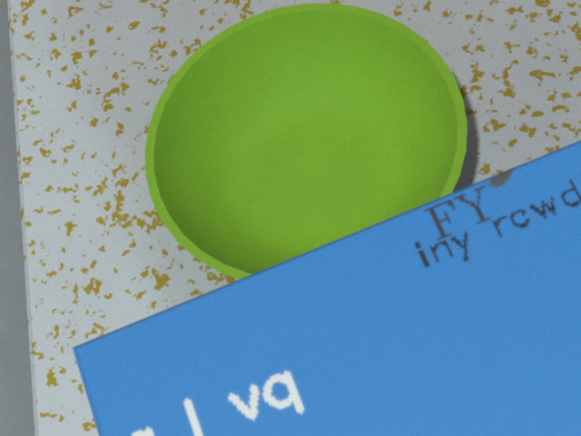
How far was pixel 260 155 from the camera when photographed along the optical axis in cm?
46.0

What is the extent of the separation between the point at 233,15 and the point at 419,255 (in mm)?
307

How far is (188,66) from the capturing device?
1.478 feet

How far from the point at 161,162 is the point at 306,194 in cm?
5.0

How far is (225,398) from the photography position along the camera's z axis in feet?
0.638

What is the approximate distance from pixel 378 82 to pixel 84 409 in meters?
0.145

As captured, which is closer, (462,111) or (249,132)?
(462,111)

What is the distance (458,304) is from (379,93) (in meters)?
0.268

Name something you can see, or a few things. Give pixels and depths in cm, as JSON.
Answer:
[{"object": "bowl", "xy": [301, 134], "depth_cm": 46.1}]

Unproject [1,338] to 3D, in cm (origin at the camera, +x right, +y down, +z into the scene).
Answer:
(-28.8, 12.0, 134.5)

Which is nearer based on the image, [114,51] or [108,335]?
[108,335]

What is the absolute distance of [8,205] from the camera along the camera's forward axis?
141.4 cm

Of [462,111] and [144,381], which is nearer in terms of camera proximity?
[144,381]

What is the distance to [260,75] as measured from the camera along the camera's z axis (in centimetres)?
46.3

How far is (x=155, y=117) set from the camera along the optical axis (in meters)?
0.444

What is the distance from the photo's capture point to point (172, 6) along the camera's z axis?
1.641 ft

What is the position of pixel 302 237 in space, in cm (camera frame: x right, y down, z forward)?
(0.4, 0.6, 44.3)

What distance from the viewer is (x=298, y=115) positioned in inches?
18.29
